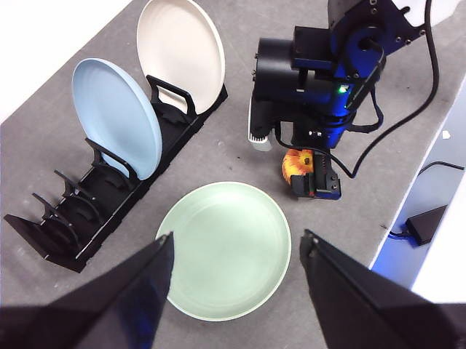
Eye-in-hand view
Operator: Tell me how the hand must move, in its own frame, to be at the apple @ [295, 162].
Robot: In gripper coordinates, the offset from the fingertips to the apple @ [295, 162] is 8.1 centimeters to the right, 7.6 centimeters down and 33.1 centimeters forward.
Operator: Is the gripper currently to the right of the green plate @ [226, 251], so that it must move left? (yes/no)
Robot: Yes.
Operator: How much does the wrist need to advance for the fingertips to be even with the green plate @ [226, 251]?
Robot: The approach depth from the fingertips to the green plate @ [226, 251] is about 30.0 centimeters.
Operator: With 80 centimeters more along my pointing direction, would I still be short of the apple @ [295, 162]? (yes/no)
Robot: No.
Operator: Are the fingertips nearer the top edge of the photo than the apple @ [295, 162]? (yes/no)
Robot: No.
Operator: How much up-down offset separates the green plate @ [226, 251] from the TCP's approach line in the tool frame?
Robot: From the hand camera's perspective, the green plate @ [226, 251] is offset from the gripper centerline by 20.3 centimeters down.
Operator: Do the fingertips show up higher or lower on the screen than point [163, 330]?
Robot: In the picture, the fingertips appear higher than point [163, 330].
